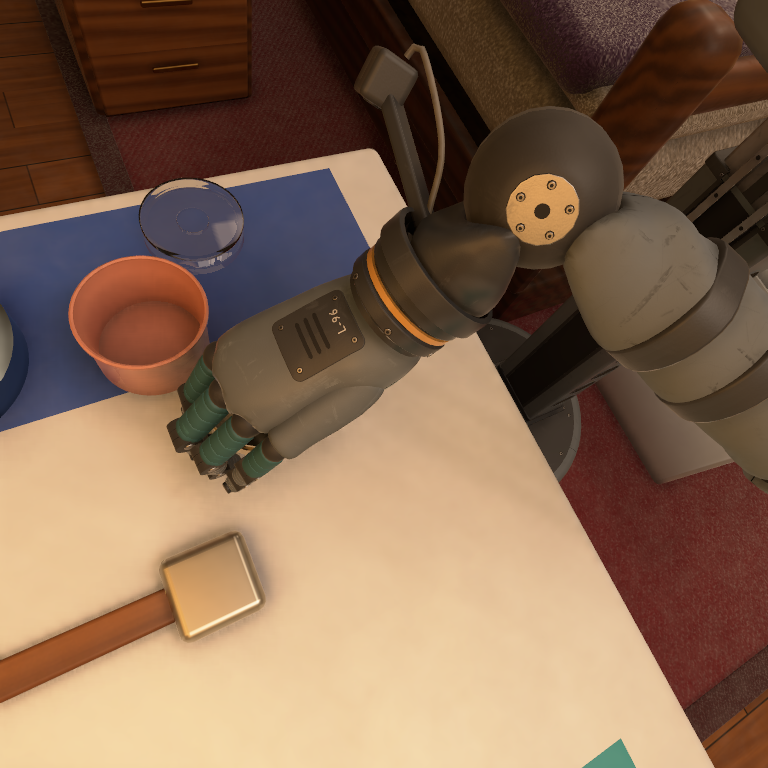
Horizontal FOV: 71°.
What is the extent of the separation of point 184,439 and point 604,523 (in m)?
1.28

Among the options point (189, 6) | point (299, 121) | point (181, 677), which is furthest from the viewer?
point (299, 121)

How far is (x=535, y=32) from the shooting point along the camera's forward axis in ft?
3.21

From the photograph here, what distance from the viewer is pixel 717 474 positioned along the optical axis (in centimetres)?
148.0

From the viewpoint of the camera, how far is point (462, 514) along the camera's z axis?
41.1cm

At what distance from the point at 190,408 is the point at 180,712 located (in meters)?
0.19

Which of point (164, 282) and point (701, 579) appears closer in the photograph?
point (164, 282)

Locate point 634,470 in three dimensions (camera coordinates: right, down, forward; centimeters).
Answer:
(66.5, 22.9, 142.6)

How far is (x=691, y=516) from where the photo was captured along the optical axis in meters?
1.41

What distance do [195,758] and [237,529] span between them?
0.435 ft

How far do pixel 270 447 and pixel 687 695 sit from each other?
139.8 cm

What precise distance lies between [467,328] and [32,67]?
72.88 inches

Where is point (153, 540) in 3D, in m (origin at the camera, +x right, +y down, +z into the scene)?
(-0.153, 0.104, 0.357)

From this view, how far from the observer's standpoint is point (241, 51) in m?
1.47

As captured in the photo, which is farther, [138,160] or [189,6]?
[138,160]

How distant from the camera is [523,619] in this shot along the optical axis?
0.39m

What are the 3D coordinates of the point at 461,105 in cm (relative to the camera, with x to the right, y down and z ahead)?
(20.7, -74.3, 143.4)

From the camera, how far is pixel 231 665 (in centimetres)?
34.0

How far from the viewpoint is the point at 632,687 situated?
390 millimetres

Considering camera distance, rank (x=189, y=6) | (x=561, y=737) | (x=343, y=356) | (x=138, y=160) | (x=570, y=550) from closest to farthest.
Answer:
(x=343, y=356) < (x=561, y=737) < (x=570, y=550) < (x=189, y=6) < (x=138, y=160)

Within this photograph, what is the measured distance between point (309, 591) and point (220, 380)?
174 mm

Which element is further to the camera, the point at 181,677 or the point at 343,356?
the point at 181,677

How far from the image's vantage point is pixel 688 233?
20.5 centimetres
